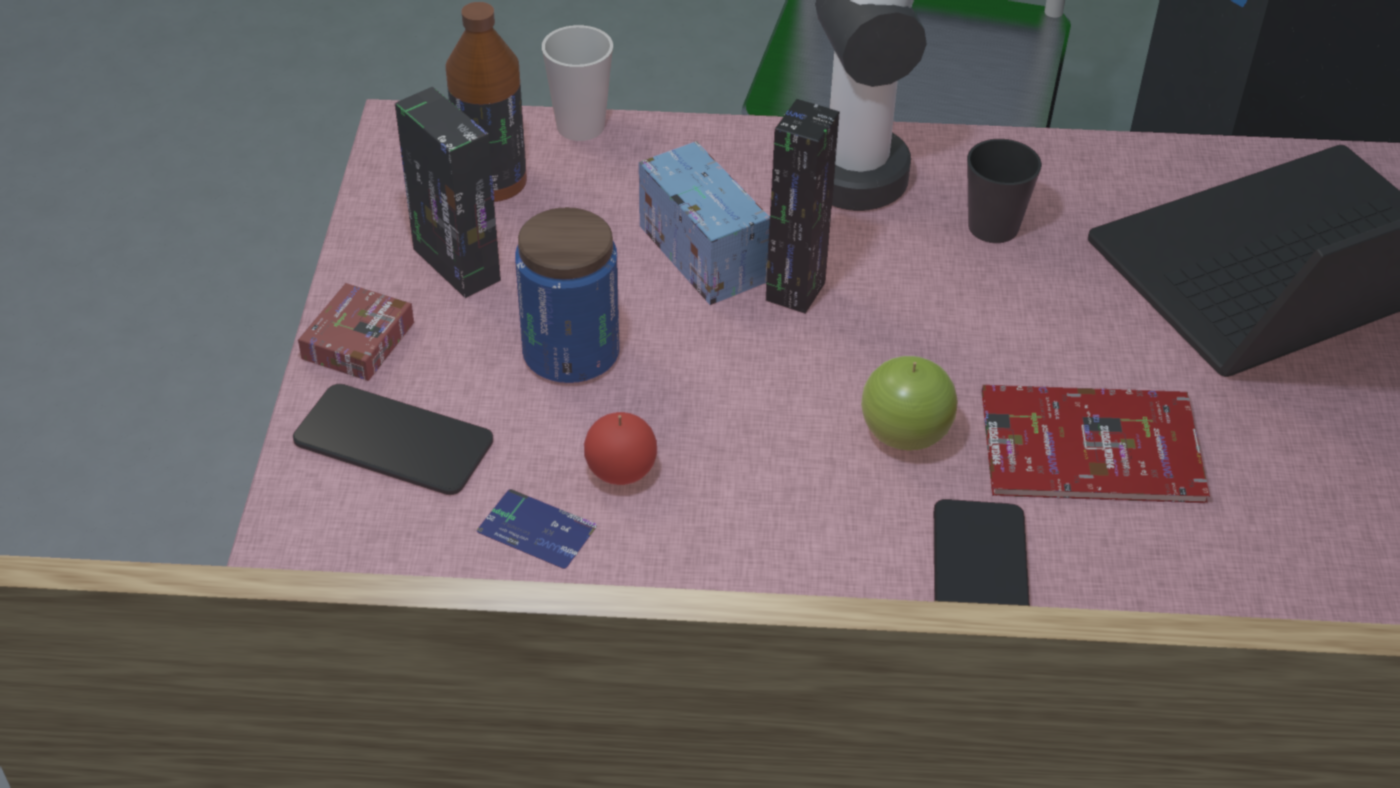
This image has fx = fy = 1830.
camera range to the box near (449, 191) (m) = 1.62
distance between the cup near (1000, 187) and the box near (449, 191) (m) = 0.51
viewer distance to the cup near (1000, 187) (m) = 1.71
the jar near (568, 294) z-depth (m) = 1.55
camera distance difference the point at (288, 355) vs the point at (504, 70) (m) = 1.23
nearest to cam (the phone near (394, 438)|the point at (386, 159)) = phone near (394, 438)
